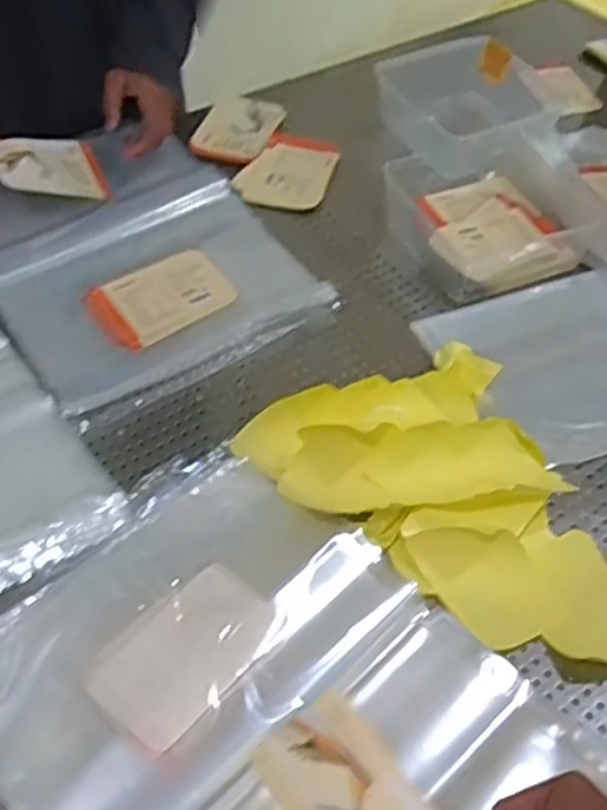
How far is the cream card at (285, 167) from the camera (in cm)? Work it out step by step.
Edge pixels: (236, 173), (334, 173)
Actual size ≈ 12.1 cm
Size in the image = 334 - 236 = 98 px
Focal length ≈ 780 px
Depth = focal length * actual size / size in the image = 780 * 12.1 / 98 = 96.3 cm
